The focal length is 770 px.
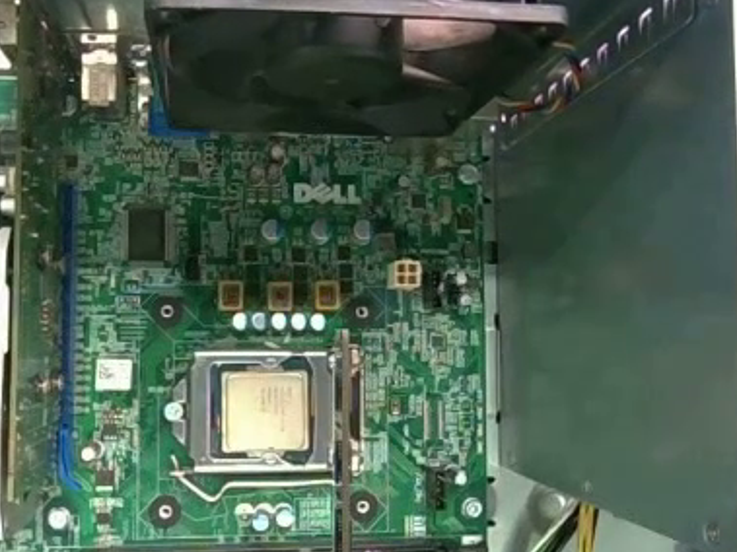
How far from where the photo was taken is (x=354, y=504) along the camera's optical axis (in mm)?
293

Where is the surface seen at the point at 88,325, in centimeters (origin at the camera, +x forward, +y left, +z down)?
(28.0, 10.5, 1.9)

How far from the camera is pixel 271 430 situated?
0.285m

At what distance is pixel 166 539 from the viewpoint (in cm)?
27.9

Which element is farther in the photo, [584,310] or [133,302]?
[133,302]

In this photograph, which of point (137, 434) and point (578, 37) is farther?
point (137, 434)

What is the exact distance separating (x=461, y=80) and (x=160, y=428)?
16.5cm

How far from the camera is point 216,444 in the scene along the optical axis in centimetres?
28.1

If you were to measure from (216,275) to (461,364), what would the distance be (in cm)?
10.2

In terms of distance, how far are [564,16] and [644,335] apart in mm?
90

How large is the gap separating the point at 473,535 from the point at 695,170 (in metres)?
0.172

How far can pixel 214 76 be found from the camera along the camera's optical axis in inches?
8.38

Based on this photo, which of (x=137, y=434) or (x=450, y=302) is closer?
(x=137, y=434)

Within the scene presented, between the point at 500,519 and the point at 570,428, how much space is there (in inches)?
3.05

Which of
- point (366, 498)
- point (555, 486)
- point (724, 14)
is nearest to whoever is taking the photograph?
point (724, 14)

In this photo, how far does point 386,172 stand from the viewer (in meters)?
0.309

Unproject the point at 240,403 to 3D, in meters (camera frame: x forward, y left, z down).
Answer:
(0.283, 0.048, 0.048)

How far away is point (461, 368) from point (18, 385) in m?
0.168

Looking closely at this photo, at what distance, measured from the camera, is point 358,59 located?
0.637 ft

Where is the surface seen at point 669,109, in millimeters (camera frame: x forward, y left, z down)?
(205, -77, -42)

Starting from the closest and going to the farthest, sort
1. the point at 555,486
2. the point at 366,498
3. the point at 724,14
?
the point at 724,14 < the point at 555,486 < the point at 366,498

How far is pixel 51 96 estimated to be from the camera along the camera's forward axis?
25.0 centimetres

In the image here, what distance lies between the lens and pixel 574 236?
25.6 cm
